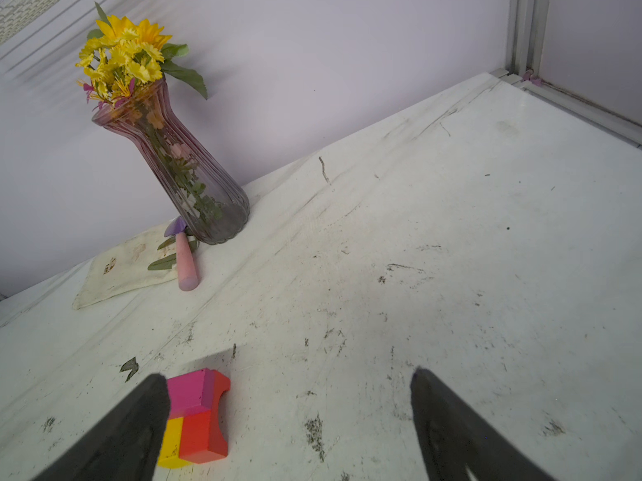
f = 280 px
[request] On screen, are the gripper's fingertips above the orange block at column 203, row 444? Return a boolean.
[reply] True
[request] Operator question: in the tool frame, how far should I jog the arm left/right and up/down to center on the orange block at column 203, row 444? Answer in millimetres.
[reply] 64 left, 161 down
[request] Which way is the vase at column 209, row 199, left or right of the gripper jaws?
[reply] left
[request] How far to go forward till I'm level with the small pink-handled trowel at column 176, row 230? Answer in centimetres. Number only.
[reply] 35.9
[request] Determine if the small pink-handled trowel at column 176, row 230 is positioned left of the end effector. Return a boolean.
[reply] True
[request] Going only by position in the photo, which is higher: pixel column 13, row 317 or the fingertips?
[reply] Pixel column 13, row 317
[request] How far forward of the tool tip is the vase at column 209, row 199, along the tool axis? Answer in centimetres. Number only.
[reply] 30.6
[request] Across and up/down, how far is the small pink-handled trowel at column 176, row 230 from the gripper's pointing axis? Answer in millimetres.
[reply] 181 left, 131 down
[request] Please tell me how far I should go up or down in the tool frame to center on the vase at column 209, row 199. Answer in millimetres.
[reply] 58 down
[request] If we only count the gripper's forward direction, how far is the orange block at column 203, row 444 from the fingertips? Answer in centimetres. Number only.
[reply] 6.5
